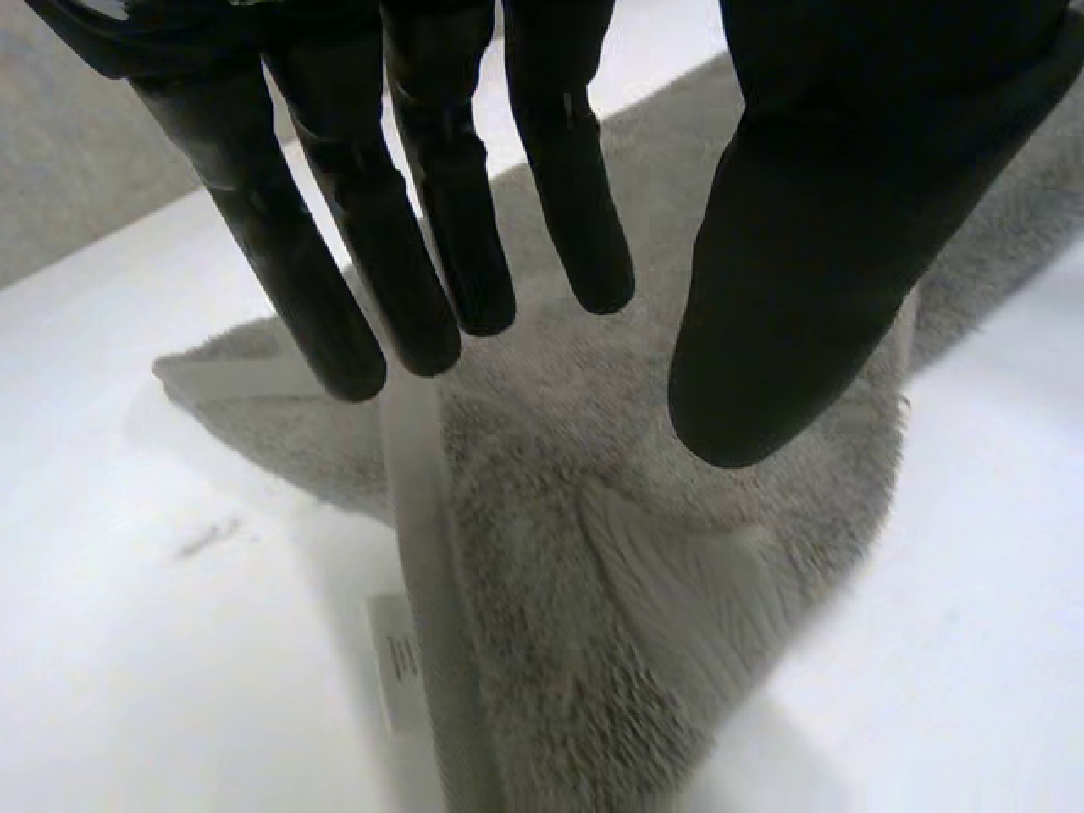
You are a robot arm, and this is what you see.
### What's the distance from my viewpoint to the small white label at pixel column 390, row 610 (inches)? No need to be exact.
~9 inches

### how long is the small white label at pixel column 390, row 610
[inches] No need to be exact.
~2 inches

